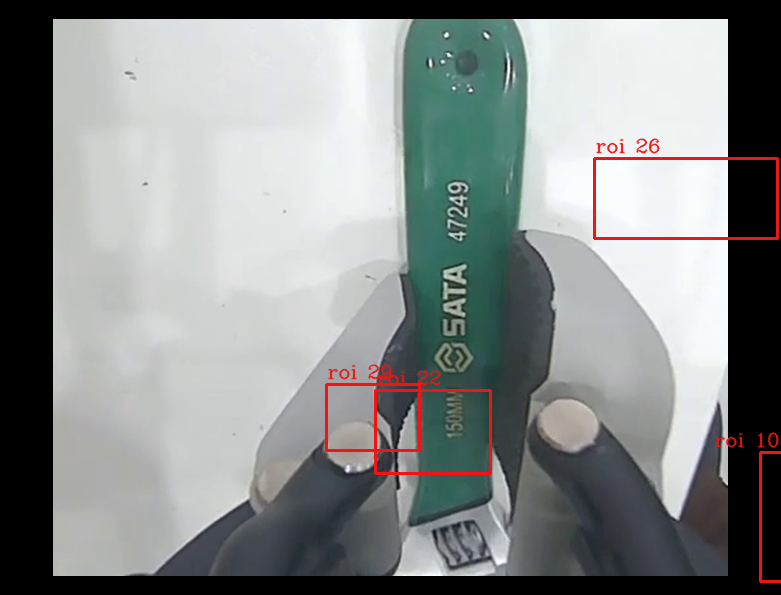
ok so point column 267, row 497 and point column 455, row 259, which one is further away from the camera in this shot Point column 455, row 259
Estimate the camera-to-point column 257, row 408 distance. 14.6 centimetres
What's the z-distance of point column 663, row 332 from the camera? 12.2 centimetres
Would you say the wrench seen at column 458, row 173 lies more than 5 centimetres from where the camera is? Yes
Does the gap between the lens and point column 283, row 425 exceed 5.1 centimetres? Yes
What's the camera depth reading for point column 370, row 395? 9.8 centimetres
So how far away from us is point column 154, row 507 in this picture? 16.6 centimetres
